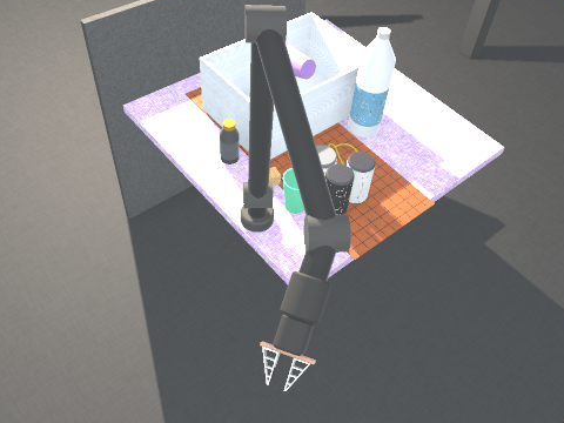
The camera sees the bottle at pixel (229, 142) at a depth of 4.7 feet.
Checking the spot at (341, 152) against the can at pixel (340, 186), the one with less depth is the can at pixel (340, 186).
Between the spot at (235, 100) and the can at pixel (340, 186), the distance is 1.2 feet.
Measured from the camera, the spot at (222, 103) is 4.9 feet away.
